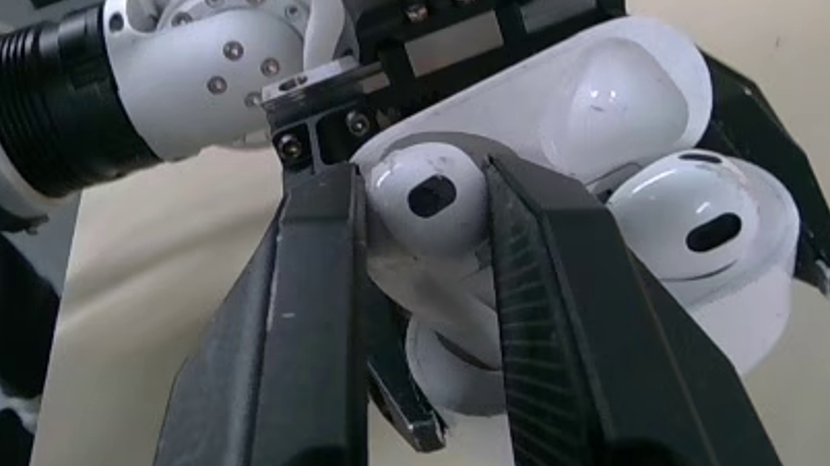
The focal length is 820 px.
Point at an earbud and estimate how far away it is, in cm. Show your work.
Location: (688, 211)
Edge pixels: (657, 160), (723, 270)
Span in the image = sqrt((723 - 657)^2 + (270 - 160)^2) = 128 px
True span ≈ 1.7 cm
Distance = focal length * true span / span in the image = 820 * 1.7 / 128 = 10.9 cm
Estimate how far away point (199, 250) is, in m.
0.317
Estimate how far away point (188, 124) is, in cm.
24.5
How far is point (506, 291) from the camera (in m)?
0.083
